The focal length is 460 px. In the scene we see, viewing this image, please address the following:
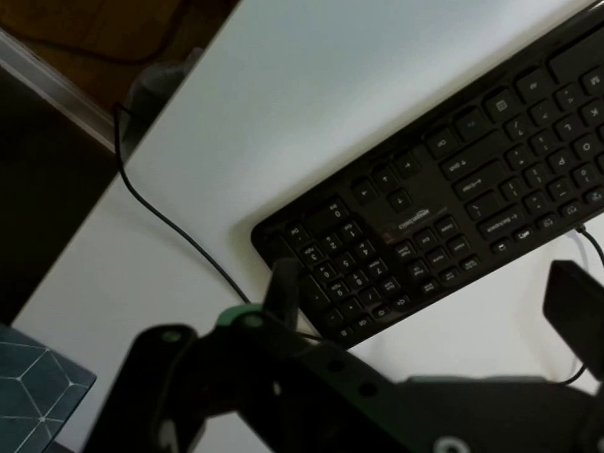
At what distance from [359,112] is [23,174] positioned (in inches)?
29.26

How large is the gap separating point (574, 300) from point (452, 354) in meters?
0.310

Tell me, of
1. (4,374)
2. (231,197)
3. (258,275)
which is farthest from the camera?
(4,374)

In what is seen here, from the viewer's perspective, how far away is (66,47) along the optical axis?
3.725ft

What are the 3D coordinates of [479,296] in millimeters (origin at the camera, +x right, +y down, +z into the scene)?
(156, 61, 396)

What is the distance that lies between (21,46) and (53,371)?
97.1 centimetres

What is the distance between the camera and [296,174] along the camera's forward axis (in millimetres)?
370

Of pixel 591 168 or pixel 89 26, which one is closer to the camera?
pixel 591 168

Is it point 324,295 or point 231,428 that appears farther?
point 231,428

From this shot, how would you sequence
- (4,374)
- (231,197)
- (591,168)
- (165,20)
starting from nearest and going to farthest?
(591,168) → (231,197) → (4,374) → (165,20)

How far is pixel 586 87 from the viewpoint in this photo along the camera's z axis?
0.997ft

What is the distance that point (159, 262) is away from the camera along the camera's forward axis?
416 millimetres

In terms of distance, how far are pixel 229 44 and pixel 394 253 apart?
0.661ft

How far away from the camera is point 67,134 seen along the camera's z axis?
3.383 feet

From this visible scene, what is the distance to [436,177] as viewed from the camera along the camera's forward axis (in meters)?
0.342

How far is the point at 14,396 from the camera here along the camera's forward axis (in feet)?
1.438

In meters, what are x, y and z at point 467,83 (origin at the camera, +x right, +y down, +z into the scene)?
(0.120, -0.104, 0.329)

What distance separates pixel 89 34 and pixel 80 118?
0.197 m

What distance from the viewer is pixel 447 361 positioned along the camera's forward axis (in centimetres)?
42.7

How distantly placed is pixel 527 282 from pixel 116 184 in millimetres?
355

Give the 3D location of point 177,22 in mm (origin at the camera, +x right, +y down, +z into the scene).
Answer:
(-285, -469, 1083)

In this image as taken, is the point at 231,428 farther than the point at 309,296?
Yes

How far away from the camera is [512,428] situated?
0.081m
